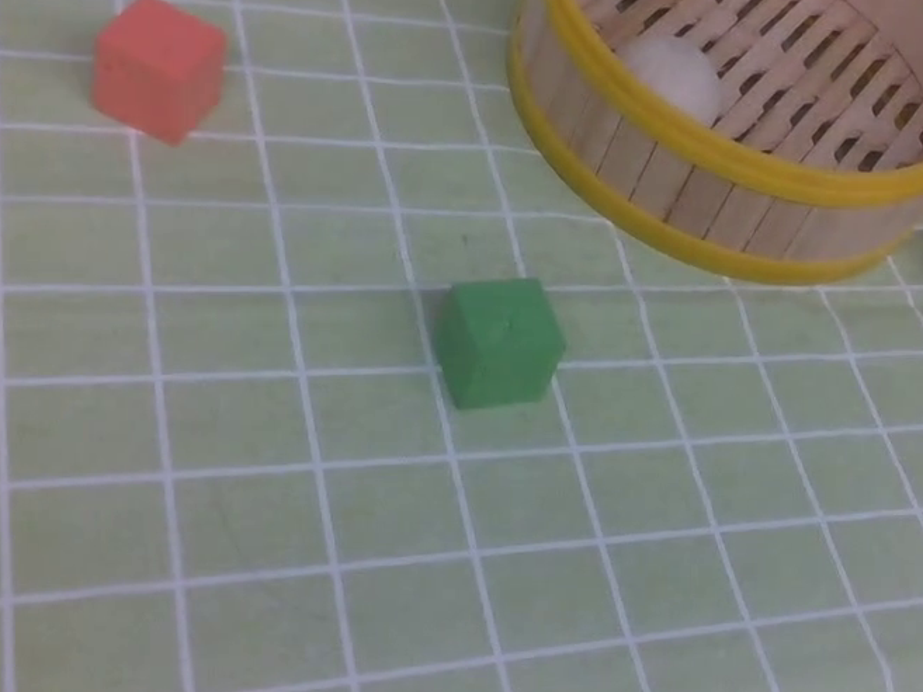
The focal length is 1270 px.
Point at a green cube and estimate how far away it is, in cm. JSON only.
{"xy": [496, 340], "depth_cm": 47.6}
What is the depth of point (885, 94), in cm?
66.0
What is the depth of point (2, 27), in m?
0.515
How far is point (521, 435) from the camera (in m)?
0.499
